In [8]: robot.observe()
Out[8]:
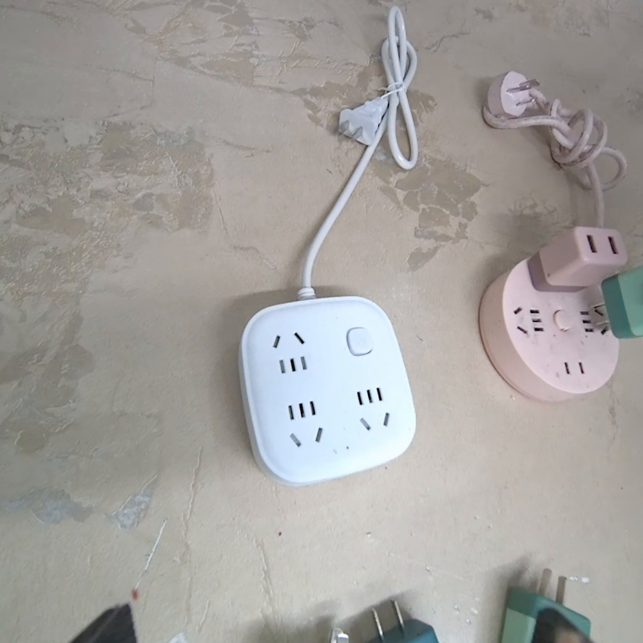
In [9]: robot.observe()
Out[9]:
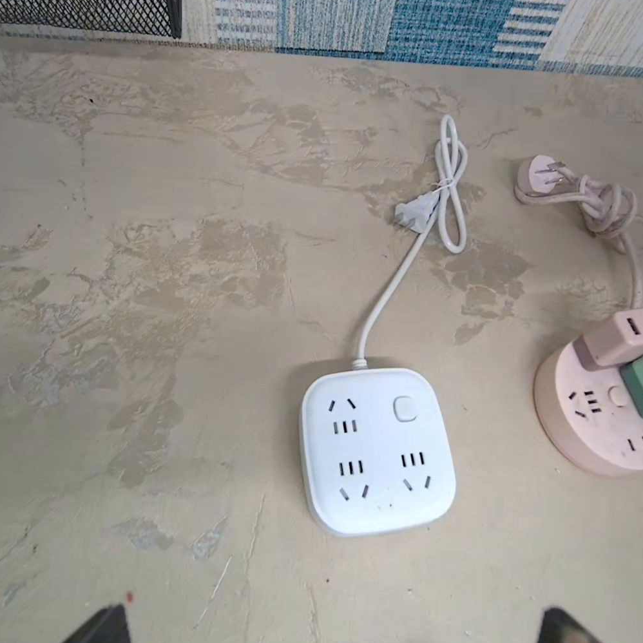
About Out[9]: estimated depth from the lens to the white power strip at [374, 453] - 281 millimeters
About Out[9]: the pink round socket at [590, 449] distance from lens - 307 millimeters
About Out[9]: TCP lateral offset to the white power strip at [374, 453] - 30 millimeters to the right
